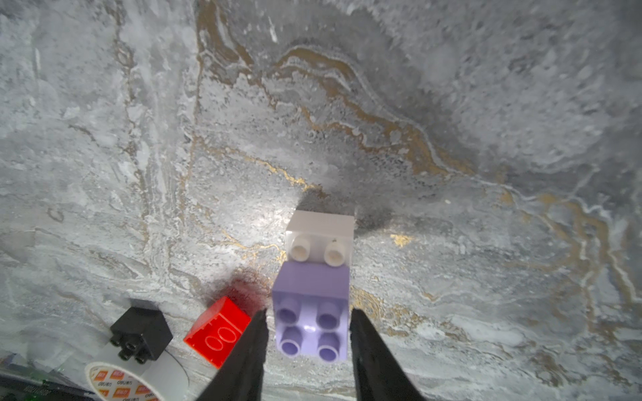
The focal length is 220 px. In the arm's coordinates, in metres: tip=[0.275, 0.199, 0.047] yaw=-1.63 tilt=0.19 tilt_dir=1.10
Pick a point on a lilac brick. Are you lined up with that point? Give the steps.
Lilac brick: at (308, 329)
Where the gripper would land: (313, 324)
Offset right in the picture: about 0.000 m
Offset up in the picture: about 0.005 m, after correcting for the viewing angle (in raw pixels, the point is below the landing spot)
Picture right, in the arm's axes = (cos(yaw), sin(yaw)) = (cos(-1.63), sin(-1.63)) = (-0.059, -0.998)
Picture up, in the arm's axes = (-sin(yaw), cos(yaw)) = (0.998, -0.059)
Move = offset right * picture right + offset up * picture up = 0.000 * (-0.059, -0.998) + 0.005 * (0.998, -0.059) = (0.005, 0.000) m
Target = tip + move = (0.275, 0.199) + (0.005, 0.000) = (0.280, 0.199) m
Distance to move = sqrt(0.005^2 + 0.000^2) = 0.005 m
Lined up (within 0.02 m)? 0.005 < 0.02, so yes
